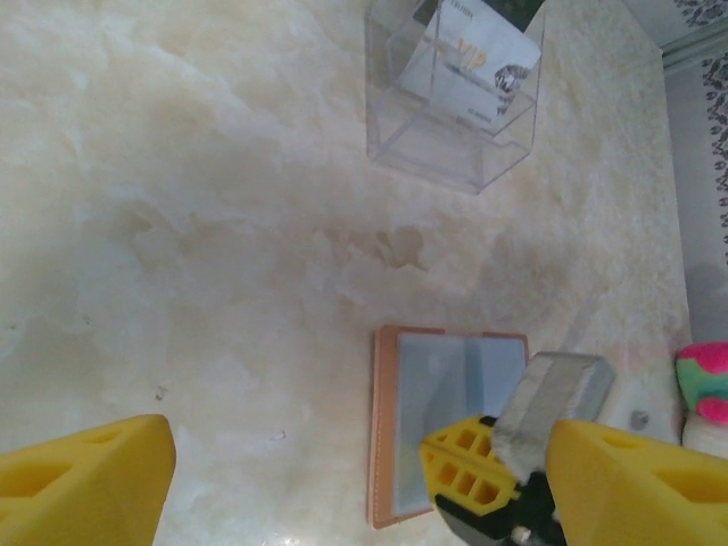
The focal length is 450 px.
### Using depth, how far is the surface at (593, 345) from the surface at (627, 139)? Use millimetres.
297 mm

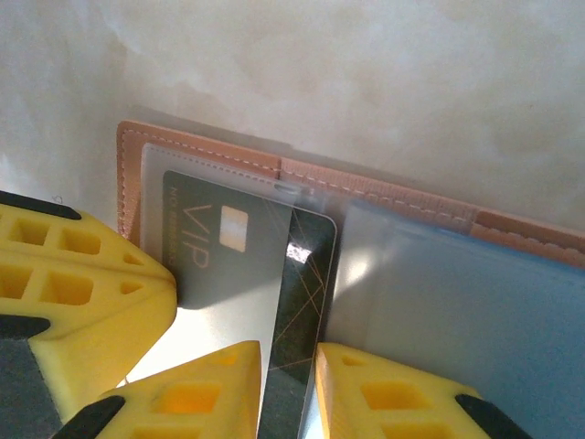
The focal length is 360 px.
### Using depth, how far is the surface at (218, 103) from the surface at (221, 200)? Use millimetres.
26 mm

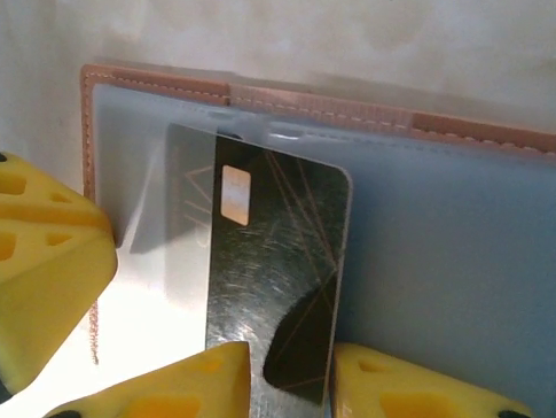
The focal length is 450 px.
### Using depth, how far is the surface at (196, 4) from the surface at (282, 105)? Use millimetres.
33 mm

